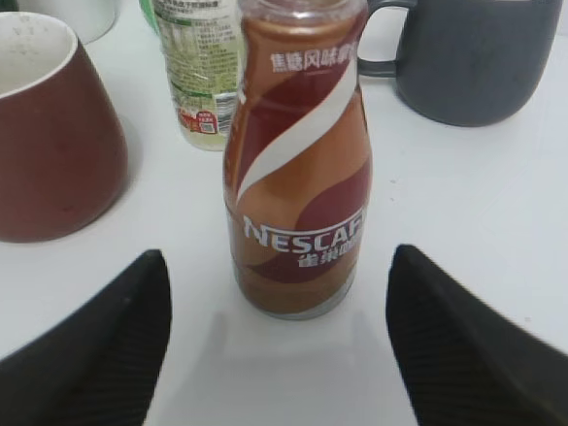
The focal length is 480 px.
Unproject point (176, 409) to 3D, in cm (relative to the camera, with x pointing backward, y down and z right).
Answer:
(-18.5, 7.4, -4.1)

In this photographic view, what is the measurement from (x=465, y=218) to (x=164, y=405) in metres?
0.167

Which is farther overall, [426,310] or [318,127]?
[318,127]

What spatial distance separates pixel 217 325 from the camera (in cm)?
20.8

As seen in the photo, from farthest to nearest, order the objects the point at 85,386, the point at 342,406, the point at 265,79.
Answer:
1. the point at 342,406
2. the point at 265,79
3. the point at 85,386

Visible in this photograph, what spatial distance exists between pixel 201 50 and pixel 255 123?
0.108 metres

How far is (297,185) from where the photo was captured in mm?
149

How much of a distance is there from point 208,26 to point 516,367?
198mm

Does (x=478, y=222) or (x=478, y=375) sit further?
(x=478, y=222)

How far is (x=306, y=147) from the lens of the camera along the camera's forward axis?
141 millimetres

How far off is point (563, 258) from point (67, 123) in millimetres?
236

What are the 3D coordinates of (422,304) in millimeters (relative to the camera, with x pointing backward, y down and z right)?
(-101, 19, 29)

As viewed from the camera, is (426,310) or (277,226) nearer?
(426,310)

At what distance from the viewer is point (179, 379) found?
193 millimetres

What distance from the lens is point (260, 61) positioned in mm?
127

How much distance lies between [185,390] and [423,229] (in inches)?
5.34

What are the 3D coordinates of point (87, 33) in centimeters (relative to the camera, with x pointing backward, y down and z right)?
(-36.6, -13.9, -15.2)

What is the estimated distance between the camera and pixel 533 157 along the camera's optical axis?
27.8cm

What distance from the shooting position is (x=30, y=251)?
23.3 cm

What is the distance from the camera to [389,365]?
19.7 centimetres

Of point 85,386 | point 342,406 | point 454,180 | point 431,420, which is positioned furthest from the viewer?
point 454,180

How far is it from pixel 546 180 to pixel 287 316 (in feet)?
0.552

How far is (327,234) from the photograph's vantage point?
165mm
